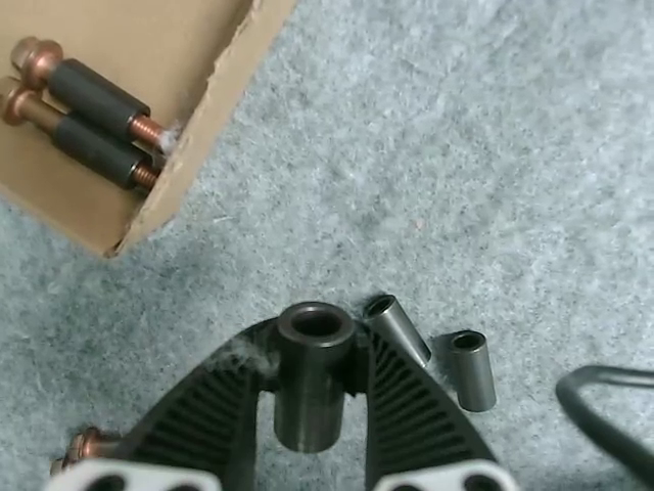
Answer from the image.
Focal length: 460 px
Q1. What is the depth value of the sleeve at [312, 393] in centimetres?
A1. 11.2 cm.

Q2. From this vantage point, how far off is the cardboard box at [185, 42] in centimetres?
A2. 19.0 cm.

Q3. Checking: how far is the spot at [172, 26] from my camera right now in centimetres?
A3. 18.9 cm.

